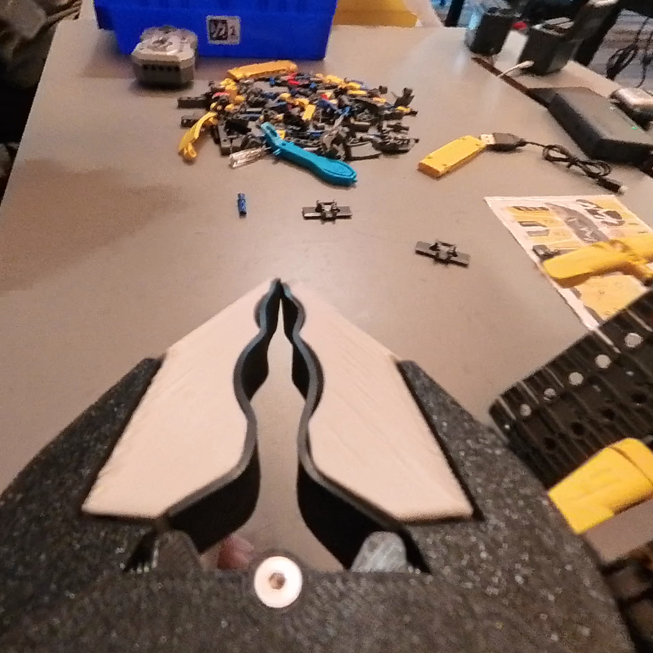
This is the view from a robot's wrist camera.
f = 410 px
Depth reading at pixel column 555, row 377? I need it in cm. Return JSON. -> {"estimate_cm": 17.8}
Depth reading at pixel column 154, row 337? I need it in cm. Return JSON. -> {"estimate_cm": 22.0}
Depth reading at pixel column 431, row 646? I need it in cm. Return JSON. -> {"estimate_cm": 4.8}
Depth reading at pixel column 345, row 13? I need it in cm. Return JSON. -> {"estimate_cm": 72.8}
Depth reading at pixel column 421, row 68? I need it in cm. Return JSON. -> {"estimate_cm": 57.7}
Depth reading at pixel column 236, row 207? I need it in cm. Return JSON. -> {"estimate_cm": 31.0}
